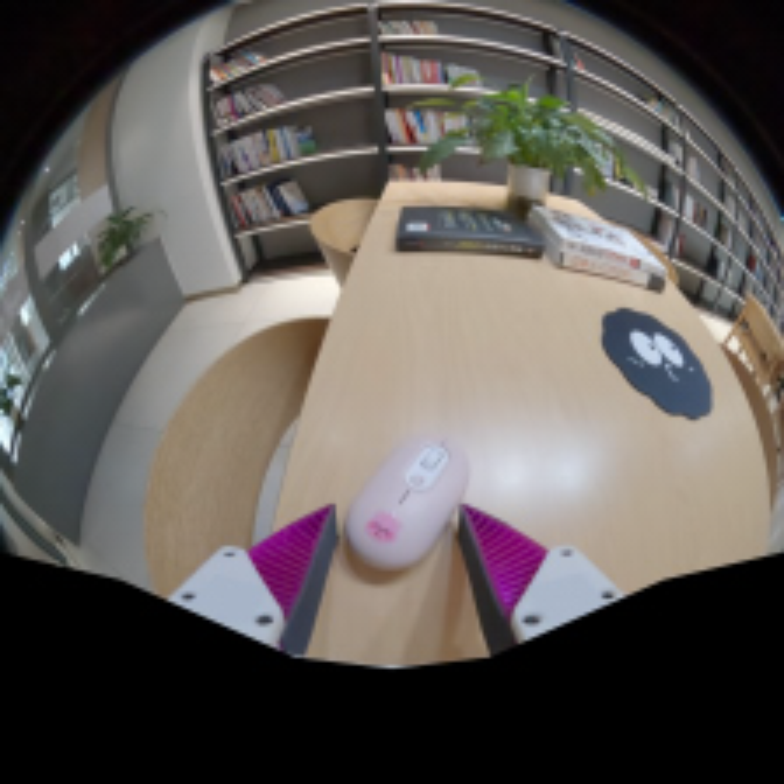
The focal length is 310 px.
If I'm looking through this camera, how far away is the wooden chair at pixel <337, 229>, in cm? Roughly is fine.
79 centimetres
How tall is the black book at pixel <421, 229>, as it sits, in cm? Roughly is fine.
3 centimetres
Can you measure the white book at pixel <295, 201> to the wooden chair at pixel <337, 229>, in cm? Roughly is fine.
132 centimetres
